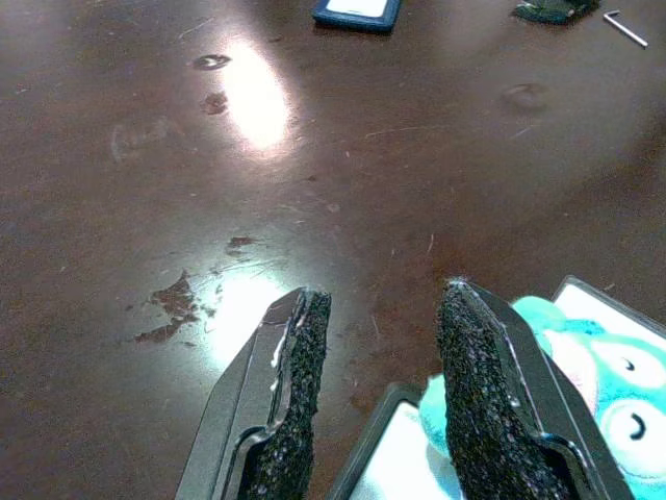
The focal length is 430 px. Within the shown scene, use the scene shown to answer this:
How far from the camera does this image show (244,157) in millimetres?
267

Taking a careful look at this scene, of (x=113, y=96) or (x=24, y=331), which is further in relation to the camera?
(x=113, y=96)

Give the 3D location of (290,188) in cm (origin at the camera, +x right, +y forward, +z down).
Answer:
(-2.7, 25.1, -3.6)

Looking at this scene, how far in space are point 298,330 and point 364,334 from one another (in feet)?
0.373

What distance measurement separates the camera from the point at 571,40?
0.345 m

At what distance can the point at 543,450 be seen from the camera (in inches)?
2.48

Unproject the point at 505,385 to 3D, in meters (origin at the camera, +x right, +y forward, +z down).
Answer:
(0.029, 0.072, 0.023)

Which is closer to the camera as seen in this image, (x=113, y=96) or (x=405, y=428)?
(x=405, y=428)

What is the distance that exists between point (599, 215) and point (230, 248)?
20.5 cm

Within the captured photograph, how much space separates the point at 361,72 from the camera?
321mm

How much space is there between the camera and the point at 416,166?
261 millimetres

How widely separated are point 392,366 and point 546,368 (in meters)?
0.118

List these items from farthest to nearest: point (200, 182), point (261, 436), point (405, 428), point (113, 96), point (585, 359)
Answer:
point (113, 96) > point (200, 182) > point (405, 428) > point (585, 359) > point (261, 436)

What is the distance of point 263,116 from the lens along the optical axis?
292 millimetres

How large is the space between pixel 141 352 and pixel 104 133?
0.550 feet

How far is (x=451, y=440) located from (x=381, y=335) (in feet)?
0.338

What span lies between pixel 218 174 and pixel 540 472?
235mm

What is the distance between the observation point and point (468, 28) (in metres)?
0.356

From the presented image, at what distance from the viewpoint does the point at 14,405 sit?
0.575ft

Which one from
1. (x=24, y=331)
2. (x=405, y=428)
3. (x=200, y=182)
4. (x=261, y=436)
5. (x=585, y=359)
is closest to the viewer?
(x=261, y=436)

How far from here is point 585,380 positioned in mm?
133

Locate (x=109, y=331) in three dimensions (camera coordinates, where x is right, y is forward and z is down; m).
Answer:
(-0.107, 0.198, 0.039)

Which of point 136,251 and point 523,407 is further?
point 136,251
